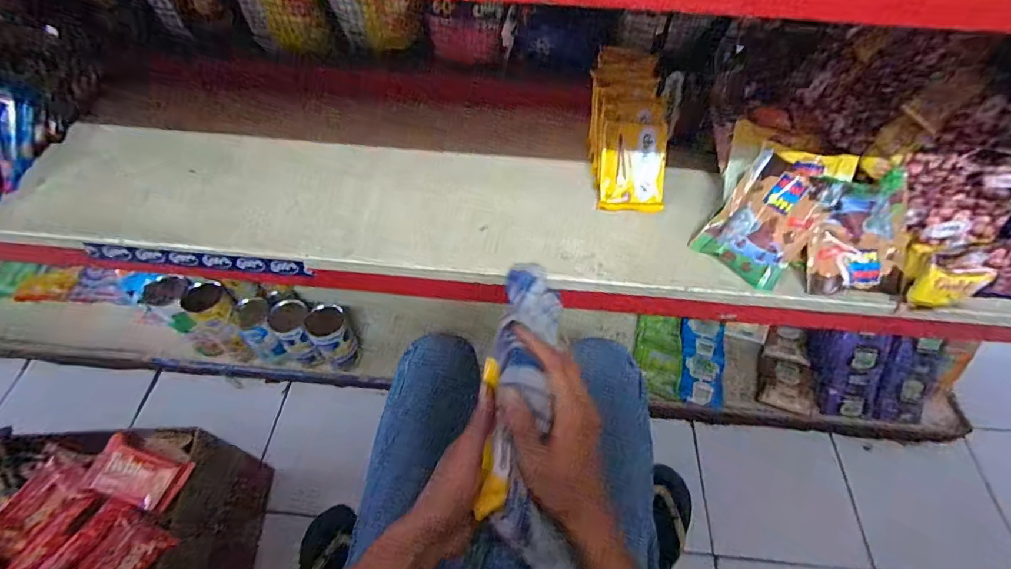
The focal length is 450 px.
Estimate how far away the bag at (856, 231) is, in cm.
57.8
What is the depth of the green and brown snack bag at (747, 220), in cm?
60.0
